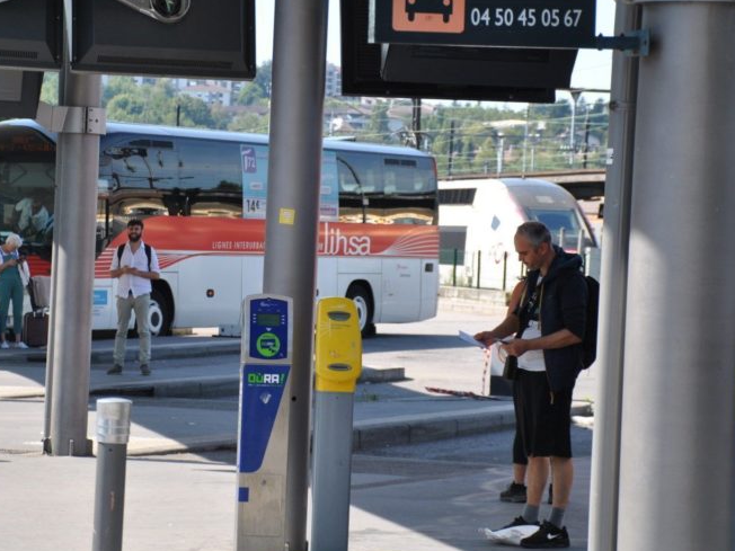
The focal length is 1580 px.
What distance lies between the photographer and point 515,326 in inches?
389

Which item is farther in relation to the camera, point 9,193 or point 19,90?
point 9,193

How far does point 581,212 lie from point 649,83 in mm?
42419

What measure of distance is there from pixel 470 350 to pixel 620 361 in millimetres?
22695

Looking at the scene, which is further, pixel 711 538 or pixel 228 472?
pixel 228 472

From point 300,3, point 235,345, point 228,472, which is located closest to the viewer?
point 300,3

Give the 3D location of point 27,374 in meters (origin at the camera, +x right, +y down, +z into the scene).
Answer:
(-4.41, 1.29, 20.36)

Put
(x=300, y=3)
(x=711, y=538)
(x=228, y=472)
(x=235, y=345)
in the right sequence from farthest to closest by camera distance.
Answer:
(x=235, y=345) > (x=228, y=472) > (x=300, y=3) > (x=711, y=538)

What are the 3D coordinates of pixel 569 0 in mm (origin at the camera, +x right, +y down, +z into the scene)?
(618, -841, 4876)

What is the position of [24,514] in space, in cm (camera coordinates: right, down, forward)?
(-210, 146, 960)

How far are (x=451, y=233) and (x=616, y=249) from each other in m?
53.5

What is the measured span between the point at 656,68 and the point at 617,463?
1.39 meters

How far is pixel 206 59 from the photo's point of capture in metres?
9.37

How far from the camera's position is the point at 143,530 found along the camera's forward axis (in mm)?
9211

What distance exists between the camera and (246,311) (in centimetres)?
813

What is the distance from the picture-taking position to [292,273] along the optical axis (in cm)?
844

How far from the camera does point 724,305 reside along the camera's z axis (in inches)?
183

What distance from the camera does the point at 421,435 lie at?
14.8m

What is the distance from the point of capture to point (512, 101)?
300 inches

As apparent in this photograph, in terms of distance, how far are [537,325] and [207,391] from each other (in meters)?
9.77

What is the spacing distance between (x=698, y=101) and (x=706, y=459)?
3.41ft

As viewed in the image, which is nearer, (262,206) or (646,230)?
(646,230)

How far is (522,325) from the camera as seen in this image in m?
9.66
